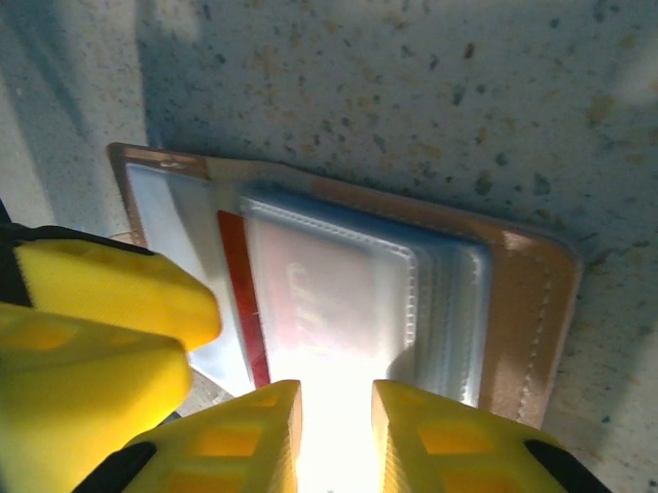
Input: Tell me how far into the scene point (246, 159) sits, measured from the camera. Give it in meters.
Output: 0.119 meters.
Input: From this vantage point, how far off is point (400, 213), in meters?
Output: 0.085 meters.
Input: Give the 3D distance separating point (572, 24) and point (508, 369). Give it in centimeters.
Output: 6.0 centimeters.
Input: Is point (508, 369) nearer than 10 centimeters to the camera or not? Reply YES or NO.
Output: YES.
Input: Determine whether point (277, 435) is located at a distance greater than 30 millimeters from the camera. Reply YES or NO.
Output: YES.
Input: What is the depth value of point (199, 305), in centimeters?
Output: 12.4 centimeters.
